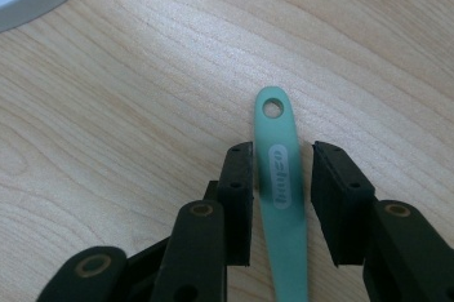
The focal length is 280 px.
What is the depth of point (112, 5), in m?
0.110
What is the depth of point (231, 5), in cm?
11.0
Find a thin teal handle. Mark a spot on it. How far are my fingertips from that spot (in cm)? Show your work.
Where the fingertips would meet: at (282, 168), depth ~ 11.2 cm
Thin teal handle: at (276, 142), depth ~ 9.4 cm
Forward = object depth - fingertip depth = 9.4 - 11.2 = -1.8 cm
Right of the fingertips ~ -0.3 cm
Down from the fingertips ~ -1.0 cm
Total distance = sqrt(forward**2 + right**2 + down**2) = sqrt((-1.8)**2 + (-0.3)**2 + (-1.0)**2) = 2.1 cm
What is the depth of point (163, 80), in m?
0.112
